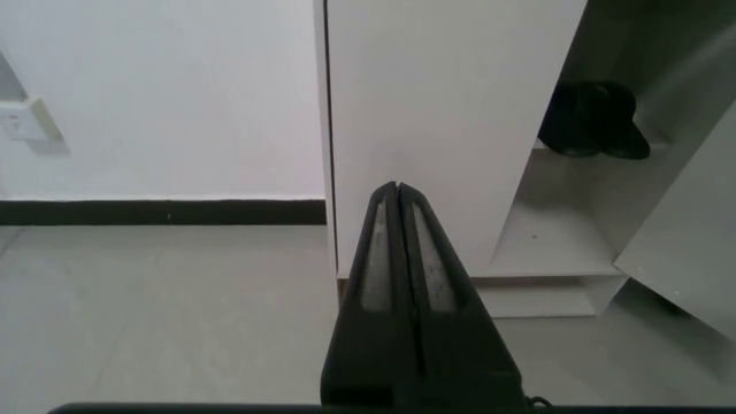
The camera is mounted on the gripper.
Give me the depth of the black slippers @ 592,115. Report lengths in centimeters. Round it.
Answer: 55 cm
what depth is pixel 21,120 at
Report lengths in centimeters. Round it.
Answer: 66 cm
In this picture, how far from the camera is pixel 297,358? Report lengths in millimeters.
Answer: 643 mm
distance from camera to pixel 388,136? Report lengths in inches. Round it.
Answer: 17 in
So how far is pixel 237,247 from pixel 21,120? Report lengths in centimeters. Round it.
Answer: 43 cm
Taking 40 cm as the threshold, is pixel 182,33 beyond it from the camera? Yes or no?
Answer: Yes
